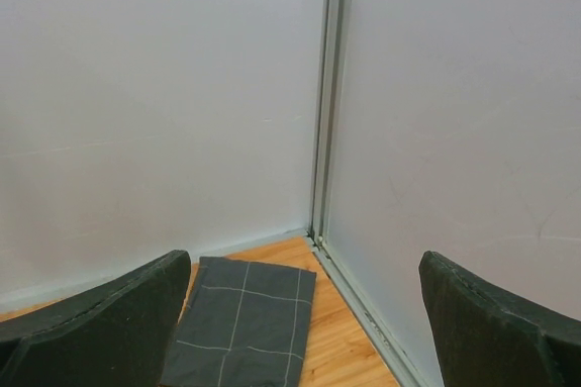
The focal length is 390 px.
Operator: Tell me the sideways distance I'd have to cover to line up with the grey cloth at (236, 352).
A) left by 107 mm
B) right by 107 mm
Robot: A
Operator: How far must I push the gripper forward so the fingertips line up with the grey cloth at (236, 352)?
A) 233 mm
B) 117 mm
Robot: B
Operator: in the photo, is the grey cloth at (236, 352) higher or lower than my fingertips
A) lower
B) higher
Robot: A
